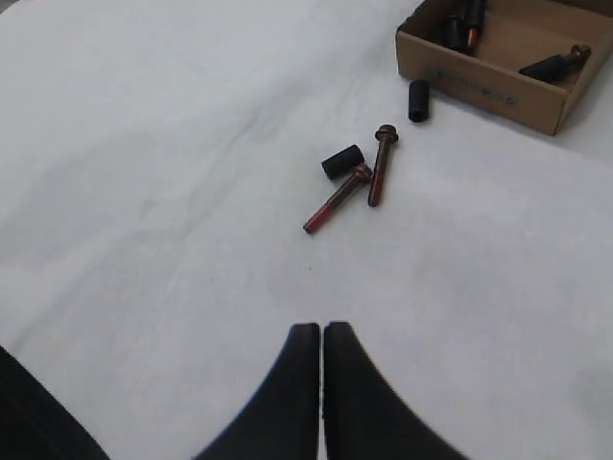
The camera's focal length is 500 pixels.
From the lens, the bolts at pixel [335, 200] are about 40.5 cm away.
Going straight from pixel [274, 227] to the bolts at pixel [335, 200] covers 5.7 cm.
Looking at pixel [36, 87] and the sleeve at pixel [342, 161], the camera sits closer to the sleeve at pixel [342, 161].
Pixel [89, 258] is at a depth of 44.3 cm.
From the viewpoint of this photo, pixel [602, 196] is 36.9 cm away.
In this image, the depth of pixel [471, 98] is roughly 41.9 cm.
Pixel [199, 318] sits 39.6 cm from the camera.
The picture puts pixel [63, 445] at a depth of 37.4 cm.
